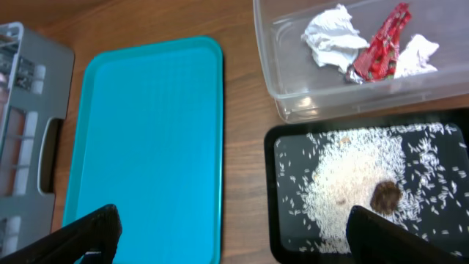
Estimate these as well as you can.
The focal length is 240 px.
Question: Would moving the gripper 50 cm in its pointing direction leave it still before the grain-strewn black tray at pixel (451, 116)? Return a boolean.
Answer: False

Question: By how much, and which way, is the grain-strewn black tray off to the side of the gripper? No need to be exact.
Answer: Measured sideways from the fingers, the position of the grain-strewn black tray is 29 cm right.

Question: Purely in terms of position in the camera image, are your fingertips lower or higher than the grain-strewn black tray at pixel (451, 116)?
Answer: In the camera image, the fingertips appear lower than the grain-strewn black tray at pixel (451, 116).

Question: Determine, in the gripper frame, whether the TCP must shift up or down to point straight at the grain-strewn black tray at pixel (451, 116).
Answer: For pointing at the grain-strewn black tray at pixel (451, 116), the required vertical shift in the gripper's frame is down.

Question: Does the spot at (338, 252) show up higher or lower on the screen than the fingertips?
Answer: In the 2D image, the spot at (338, 252) appears lower than the fingertips.

